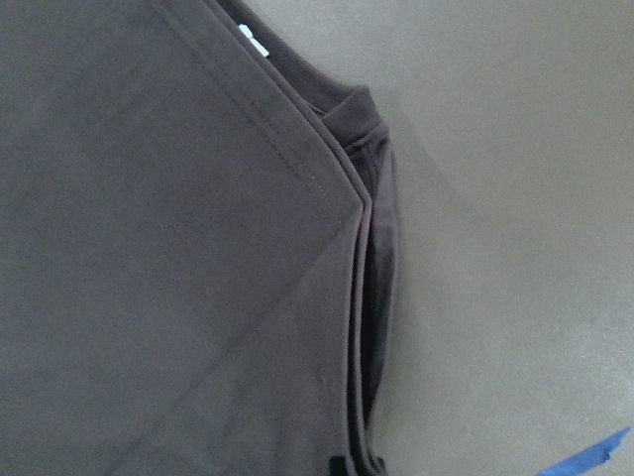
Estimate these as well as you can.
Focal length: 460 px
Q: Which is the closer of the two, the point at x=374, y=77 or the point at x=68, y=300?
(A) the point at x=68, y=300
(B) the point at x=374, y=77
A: (B) the point at x=374, y=77
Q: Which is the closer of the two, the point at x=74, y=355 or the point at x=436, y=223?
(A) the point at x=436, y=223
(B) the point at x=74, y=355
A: (A) the point at x=436, y=223
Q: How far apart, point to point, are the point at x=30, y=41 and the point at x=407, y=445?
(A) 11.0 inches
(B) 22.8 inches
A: (A) 11.0 inches
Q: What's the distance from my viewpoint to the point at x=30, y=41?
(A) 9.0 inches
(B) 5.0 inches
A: (A) 9.0 inches
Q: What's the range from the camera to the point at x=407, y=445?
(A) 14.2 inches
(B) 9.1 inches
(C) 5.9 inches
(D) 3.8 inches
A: (B) 9.1 inches
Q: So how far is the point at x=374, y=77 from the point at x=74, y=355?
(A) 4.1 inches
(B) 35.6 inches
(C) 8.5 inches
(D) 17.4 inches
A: (C) 8.5 inches
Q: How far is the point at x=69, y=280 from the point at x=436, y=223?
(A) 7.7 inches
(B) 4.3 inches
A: (A) 7.7 inches
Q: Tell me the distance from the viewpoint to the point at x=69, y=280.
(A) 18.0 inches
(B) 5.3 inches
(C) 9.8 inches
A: (C) 9.8 inches
